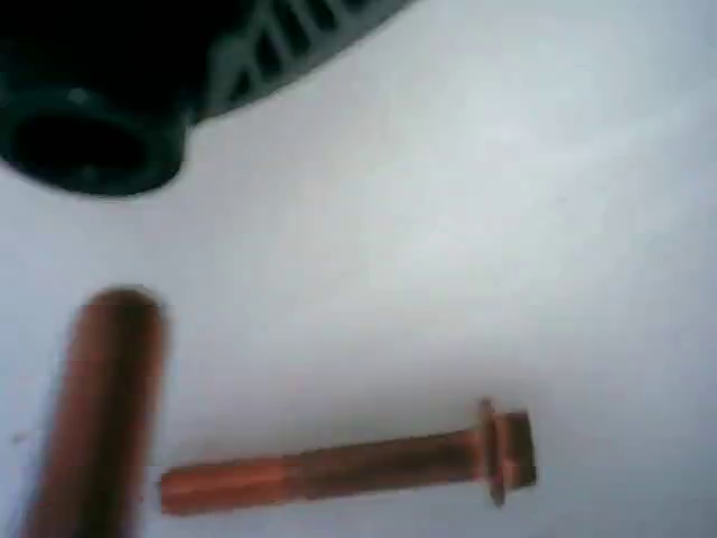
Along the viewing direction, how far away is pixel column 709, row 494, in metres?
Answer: 0.199 m
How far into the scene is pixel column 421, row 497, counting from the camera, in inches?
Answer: 7.4 in
